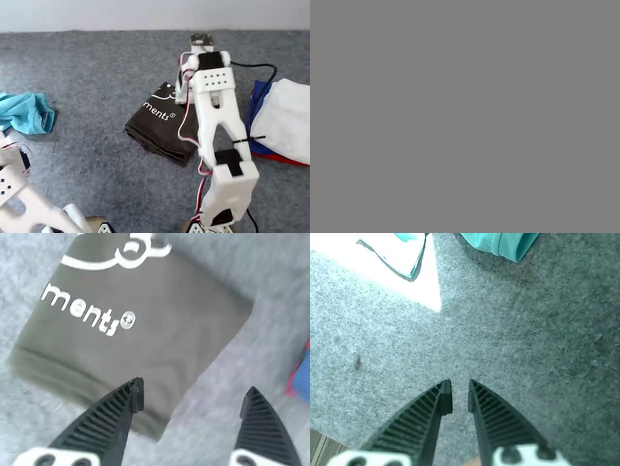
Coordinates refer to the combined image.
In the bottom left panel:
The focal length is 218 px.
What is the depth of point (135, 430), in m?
0.250
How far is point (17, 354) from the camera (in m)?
0.224
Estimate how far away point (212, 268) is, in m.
0.191
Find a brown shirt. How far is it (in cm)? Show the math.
Pixel: (136, 329)
Edges: (48, 283), (202, 371)
Size in the image = √((202 − 48)² + (371 − 283)²) = 177 px
Actual size ≈ 16.9 cm
Depth = focal length × actual size / size in the image = 218 × 16.9 / 177 = 20.8 cm
